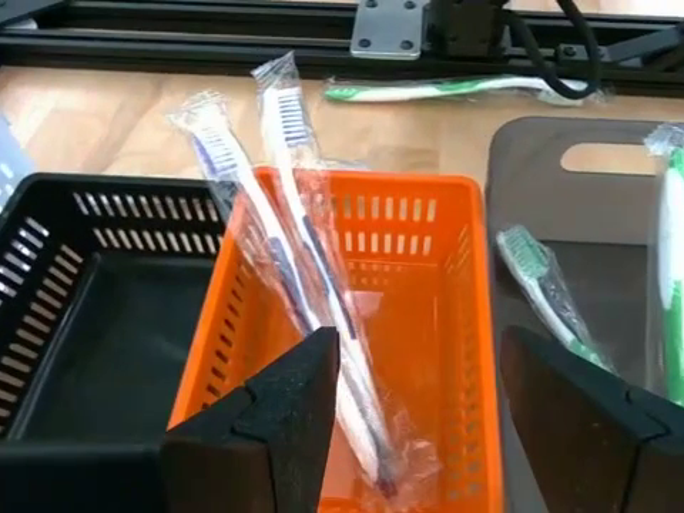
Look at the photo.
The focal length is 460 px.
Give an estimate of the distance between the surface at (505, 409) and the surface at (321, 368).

~15.7 cm

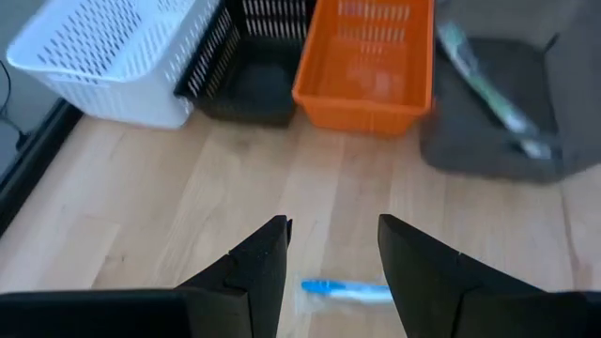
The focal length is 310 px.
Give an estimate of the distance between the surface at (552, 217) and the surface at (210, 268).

~28.8 cm

